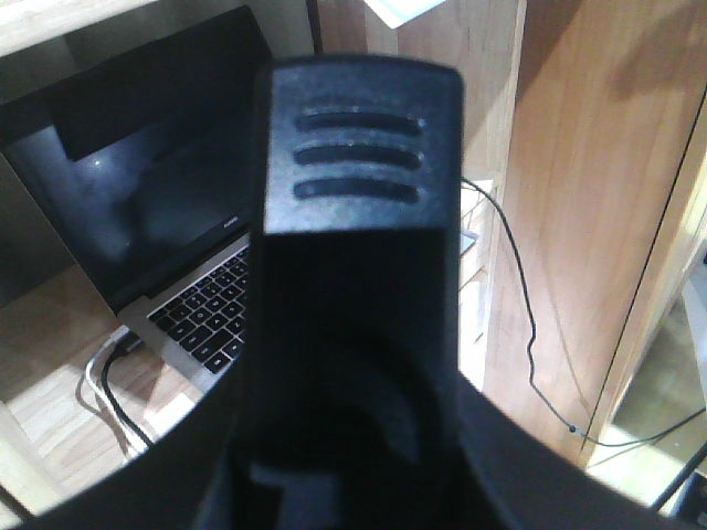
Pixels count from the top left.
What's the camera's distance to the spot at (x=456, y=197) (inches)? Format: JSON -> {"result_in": 3.4}
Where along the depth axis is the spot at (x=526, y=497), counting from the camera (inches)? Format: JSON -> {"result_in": 2.6}
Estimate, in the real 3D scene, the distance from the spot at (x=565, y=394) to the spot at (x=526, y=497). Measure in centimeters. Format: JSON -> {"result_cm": 108.1}
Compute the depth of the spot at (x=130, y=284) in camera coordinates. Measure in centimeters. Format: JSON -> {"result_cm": 54.2}
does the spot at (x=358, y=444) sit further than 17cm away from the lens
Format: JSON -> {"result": false}
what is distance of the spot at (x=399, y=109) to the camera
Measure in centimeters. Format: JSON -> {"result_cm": 8.4}
